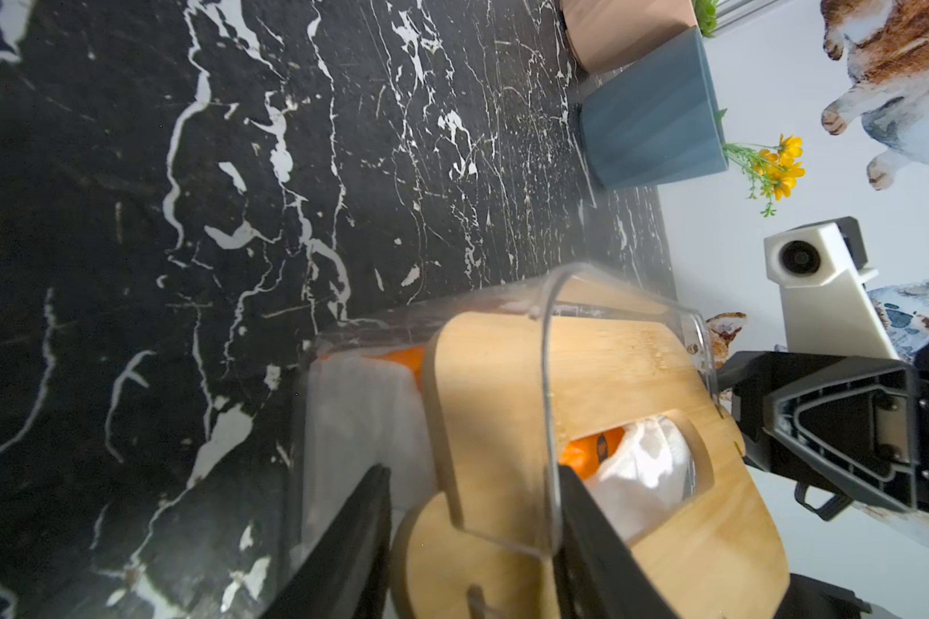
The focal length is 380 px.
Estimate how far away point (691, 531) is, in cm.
14.3
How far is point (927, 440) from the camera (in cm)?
20.2
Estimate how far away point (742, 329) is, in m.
0.657
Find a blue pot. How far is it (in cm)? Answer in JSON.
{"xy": [652, 130], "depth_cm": 36.5}
